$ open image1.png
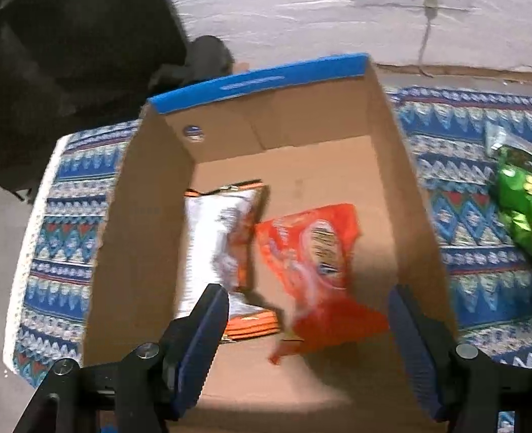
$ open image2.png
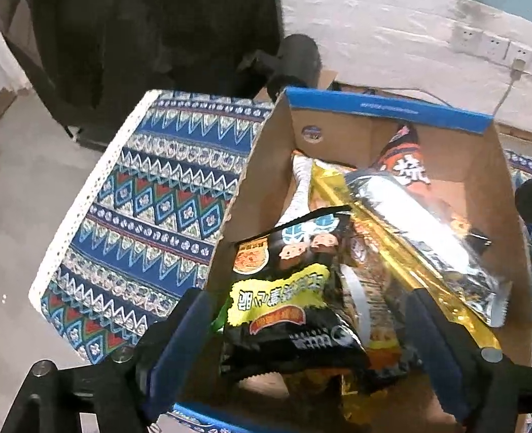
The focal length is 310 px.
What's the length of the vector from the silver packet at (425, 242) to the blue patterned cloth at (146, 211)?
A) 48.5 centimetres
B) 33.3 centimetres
B
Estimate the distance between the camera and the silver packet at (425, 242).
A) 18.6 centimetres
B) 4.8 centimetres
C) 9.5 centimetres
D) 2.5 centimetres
A
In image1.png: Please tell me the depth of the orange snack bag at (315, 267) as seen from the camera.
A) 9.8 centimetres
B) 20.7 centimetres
B
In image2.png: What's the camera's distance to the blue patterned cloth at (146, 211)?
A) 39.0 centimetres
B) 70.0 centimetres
A
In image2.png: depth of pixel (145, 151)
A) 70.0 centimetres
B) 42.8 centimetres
B
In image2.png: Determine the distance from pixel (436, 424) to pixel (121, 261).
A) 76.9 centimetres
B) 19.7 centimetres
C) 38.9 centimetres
C
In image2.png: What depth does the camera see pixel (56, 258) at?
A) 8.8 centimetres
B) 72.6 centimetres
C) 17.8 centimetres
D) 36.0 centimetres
D
